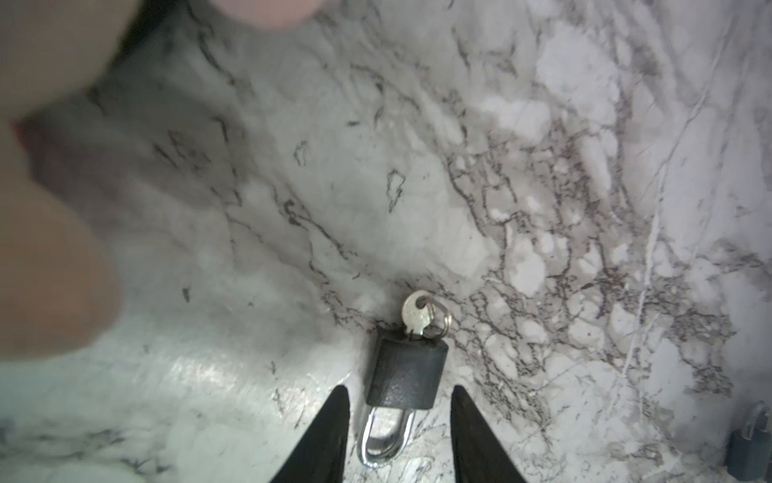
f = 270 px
Operator: If the gripper moves 40 mm straight forward, do its fingertips overshoot the position level with the marble?
Options: No | Yes
Robot: No
Operator: right or left: the marble position relative to gripper in the photo?
Options: right | left
Robot: right
Operator: With respect to the picture, does the marble head down or up to reach the key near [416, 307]?
Options: down | up
Robot: down
